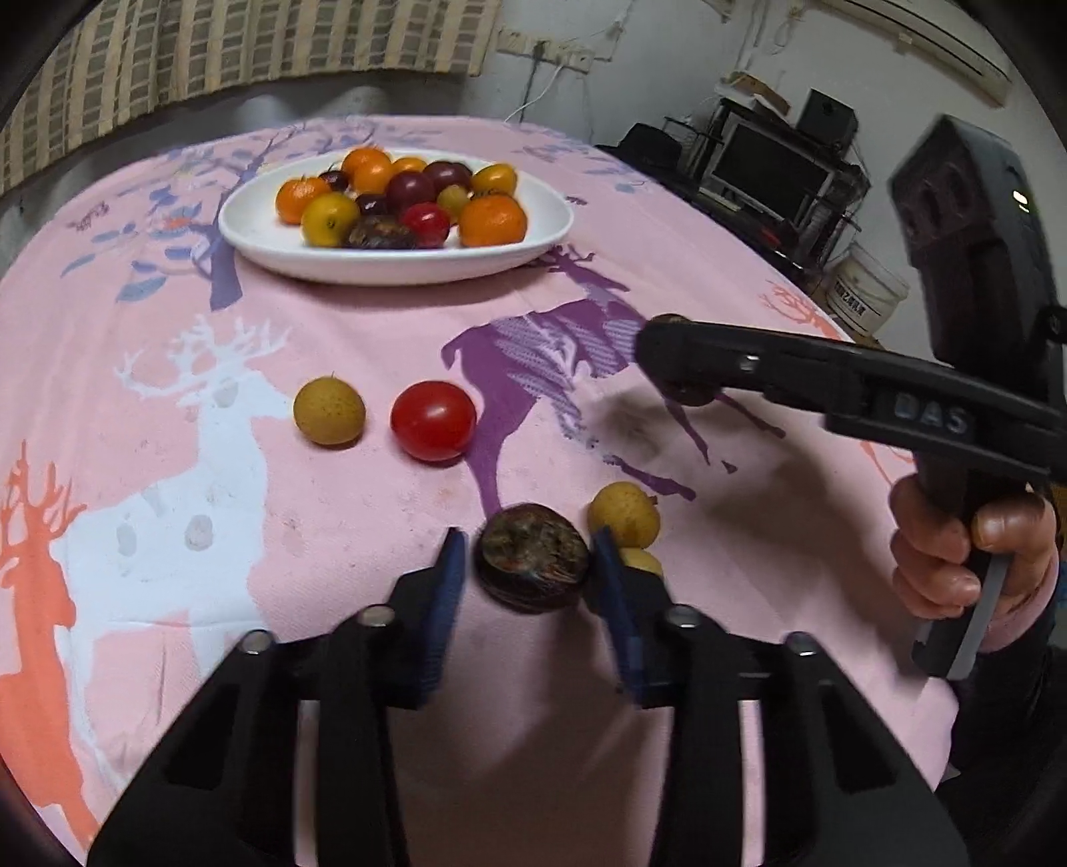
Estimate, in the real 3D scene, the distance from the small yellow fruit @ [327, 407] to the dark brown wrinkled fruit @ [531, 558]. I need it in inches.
~3in.
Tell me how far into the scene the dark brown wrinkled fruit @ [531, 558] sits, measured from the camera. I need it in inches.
~4in.
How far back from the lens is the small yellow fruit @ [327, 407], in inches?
~5in.
